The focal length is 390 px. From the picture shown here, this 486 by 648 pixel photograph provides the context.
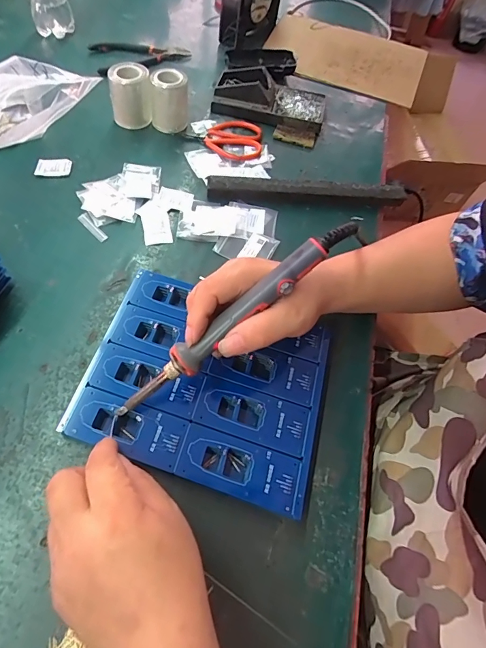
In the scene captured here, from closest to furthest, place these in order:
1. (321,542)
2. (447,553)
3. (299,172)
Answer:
(447,553), (321,542), (299,172)

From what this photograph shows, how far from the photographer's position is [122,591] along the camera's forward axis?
0.705 feet

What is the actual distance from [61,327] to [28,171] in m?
0.224

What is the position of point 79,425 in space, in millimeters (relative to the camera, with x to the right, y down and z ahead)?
(-128, 78, 304)

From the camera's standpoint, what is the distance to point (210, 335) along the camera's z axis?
0.290 m

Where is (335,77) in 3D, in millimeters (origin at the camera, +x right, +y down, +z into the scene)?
(146, -394, 602)

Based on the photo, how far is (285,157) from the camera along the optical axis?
20.02 inches

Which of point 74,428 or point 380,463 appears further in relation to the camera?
point 380,463

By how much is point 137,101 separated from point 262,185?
0.206m

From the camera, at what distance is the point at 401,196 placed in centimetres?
47.5

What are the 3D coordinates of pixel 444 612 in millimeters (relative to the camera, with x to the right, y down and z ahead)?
(117, 167, 260)

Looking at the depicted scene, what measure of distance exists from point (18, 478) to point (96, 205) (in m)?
0.279

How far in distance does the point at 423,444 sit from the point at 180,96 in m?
0.459

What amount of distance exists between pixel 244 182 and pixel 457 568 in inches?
15.26

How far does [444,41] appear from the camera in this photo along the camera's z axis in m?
2.008

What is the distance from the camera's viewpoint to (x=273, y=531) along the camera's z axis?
1.022ft

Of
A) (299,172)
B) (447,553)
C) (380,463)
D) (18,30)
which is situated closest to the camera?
(447,553)

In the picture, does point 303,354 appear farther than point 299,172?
No

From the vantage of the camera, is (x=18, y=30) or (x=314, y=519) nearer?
(x=314, y=519)

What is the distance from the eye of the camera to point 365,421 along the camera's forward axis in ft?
1.189

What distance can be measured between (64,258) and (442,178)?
4.229 ft

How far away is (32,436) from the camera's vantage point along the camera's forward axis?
31.2cm

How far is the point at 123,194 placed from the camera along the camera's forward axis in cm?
43.0
